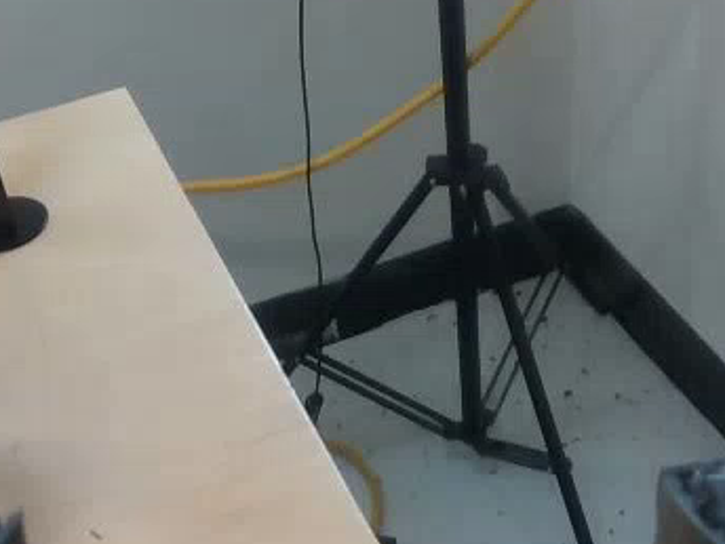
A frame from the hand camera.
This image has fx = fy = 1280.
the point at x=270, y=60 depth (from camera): 5 feet
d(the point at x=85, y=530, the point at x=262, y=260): 4 feet
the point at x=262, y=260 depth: 5 feet
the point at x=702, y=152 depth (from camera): 5 feet
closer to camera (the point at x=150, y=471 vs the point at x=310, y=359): the point at x=150, y=471
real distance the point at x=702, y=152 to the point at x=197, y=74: 2 feet
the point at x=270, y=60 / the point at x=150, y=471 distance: 3 feet
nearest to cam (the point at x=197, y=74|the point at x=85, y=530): the point at x=85, y=530
